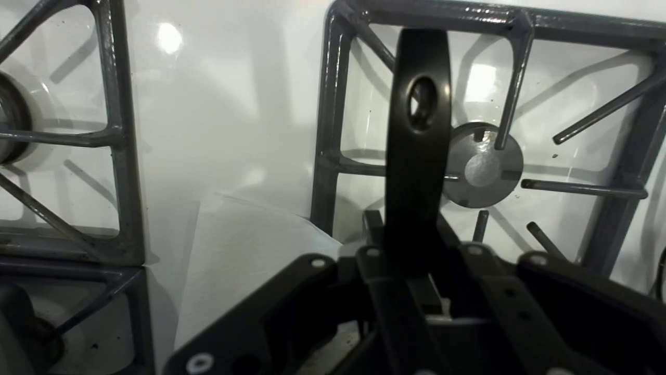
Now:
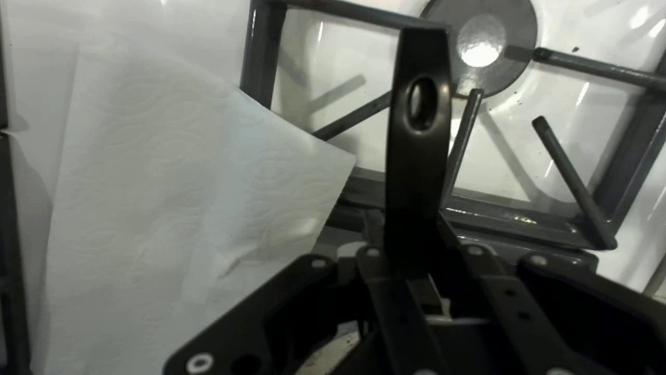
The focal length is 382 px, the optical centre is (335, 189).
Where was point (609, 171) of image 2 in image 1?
[594, 241]
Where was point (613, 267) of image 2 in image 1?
hidden
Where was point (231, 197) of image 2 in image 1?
hidden
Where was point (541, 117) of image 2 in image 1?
[533, 223]
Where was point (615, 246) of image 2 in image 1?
hidden
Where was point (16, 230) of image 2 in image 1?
[151, 332]
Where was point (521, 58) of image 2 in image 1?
[513, 178]
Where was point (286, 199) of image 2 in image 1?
hidden
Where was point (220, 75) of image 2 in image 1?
[294, 210]
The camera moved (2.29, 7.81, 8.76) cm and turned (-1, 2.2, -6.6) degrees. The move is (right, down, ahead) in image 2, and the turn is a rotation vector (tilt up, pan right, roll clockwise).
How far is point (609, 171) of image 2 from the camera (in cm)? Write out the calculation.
In image 1: (594, 241)
Lens distortion: small
Corrected for the turn = (594, 241) rotated by (1, -2.2, 6.6) degrees = (565, 261)
Disparity in y = 261 - 171 = 90 px
Pixels from centre = 261 - 189 = 72 px
Depth = (focal length * move down - pixels from centre * move ahead) / disparity = (382 * 7.81 - 72 * 8.76) / 90 = (2983.42 - 630.72) / 90 = 2352.7 / 90 = 26.1 cm
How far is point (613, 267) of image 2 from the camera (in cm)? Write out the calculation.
In image 1: hidden, so can't triangulate
Depth by eye ≈ 27.8 cm
